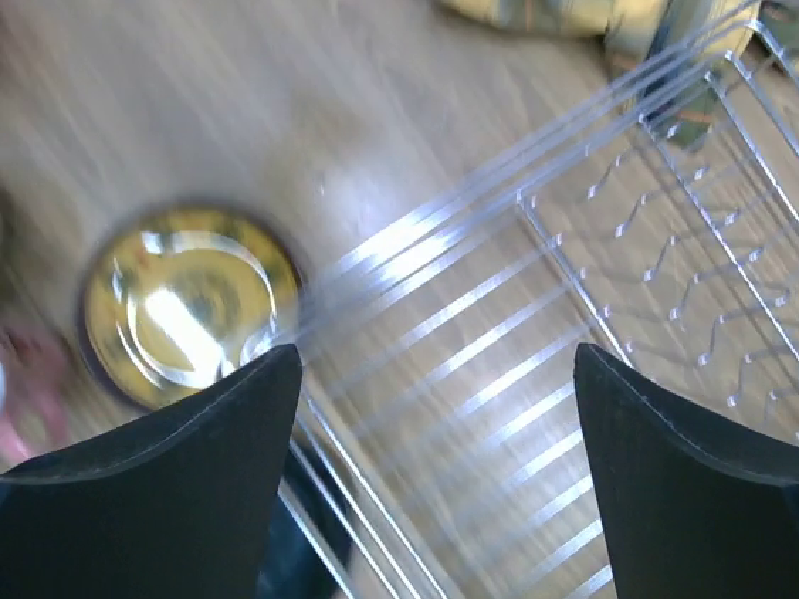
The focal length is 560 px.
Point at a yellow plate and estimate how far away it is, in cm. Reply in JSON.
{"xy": [188, 291], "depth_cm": 38.4}
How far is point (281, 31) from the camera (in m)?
0.403
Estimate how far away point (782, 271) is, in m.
0.430
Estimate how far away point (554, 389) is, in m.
0.408
